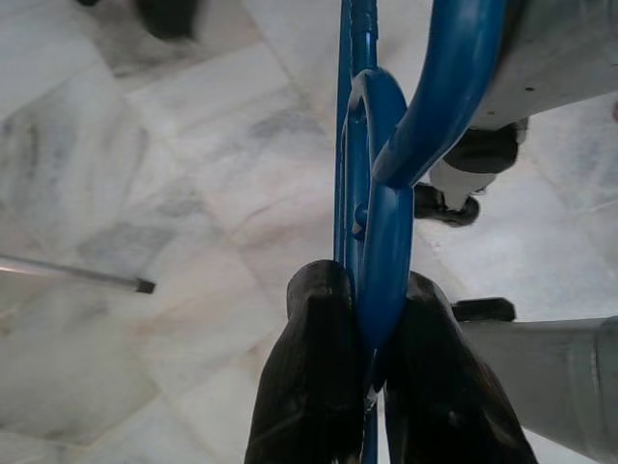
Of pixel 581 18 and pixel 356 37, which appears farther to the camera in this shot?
pixel 581 18

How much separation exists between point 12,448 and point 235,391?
489mm

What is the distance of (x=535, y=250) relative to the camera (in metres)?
0.801

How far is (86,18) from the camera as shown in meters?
0.874

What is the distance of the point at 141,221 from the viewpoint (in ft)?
2.603

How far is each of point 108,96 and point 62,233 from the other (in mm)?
312

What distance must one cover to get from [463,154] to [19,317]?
0.914 metres

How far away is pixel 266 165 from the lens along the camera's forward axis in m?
0.794

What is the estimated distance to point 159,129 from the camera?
0.823 m

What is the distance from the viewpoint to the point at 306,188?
2.588 ft

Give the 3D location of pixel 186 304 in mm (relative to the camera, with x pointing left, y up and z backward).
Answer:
(253, -139, -767)

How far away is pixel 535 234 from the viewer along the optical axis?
31.69 inches

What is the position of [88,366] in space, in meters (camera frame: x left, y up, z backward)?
(0.462, -0.268, -0.789)

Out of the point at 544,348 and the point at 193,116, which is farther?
the point at 193,116

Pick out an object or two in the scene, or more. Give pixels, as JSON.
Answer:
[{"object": "hanger", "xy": [381, 222]}]

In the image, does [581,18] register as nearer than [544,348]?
Yes

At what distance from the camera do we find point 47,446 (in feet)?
2.595

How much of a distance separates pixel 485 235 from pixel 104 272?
78.1 centimetres
